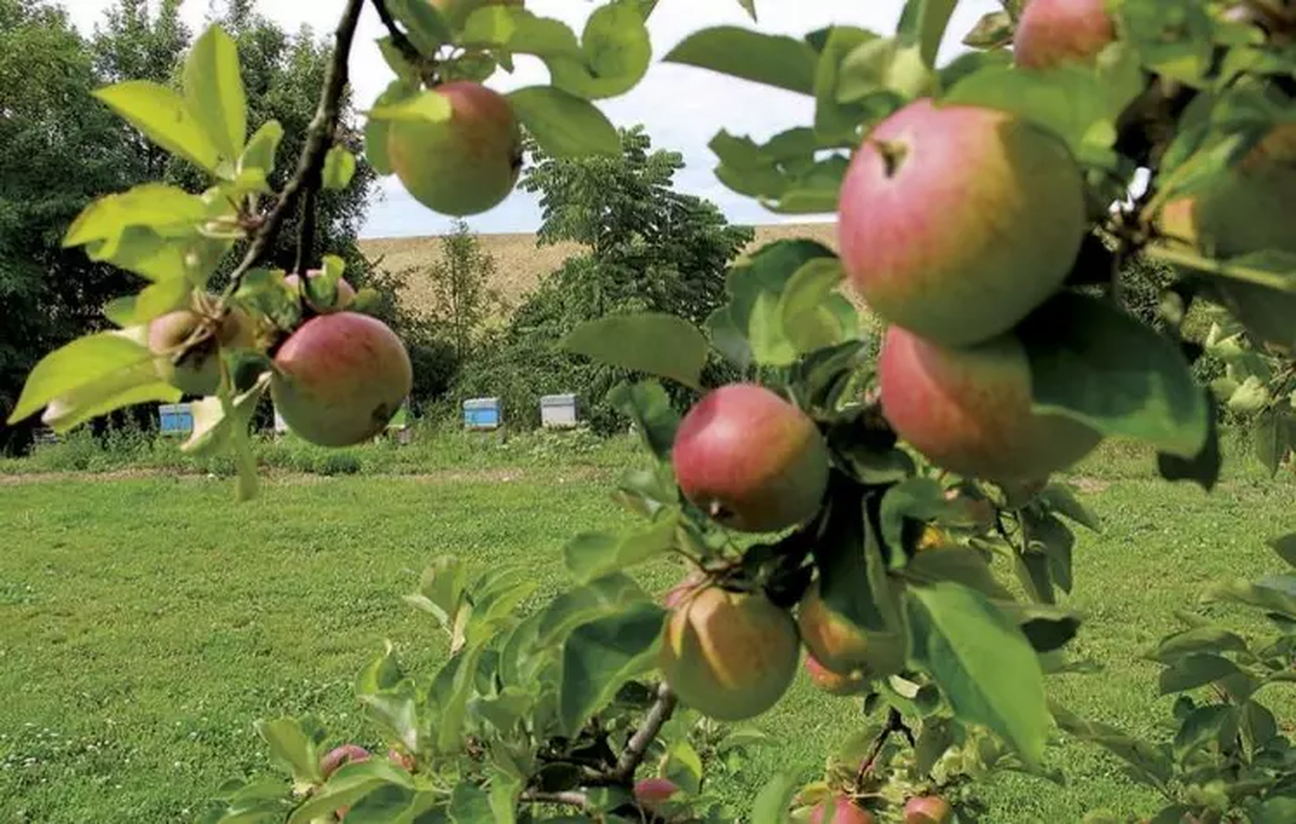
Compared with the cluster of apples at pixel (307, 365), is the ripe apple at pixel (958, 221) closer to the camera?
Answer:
Yes
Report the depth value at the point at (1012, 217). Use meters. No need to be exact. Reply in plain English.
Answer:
Around 0.53 m.
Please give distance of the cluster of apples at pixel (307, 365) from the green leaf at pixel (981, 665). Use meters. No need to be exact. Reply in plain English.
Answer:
That's roughly 0.32 m.
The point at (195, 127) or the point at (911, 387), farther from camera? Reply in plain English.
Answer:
The point at (195, 127) is deeper.
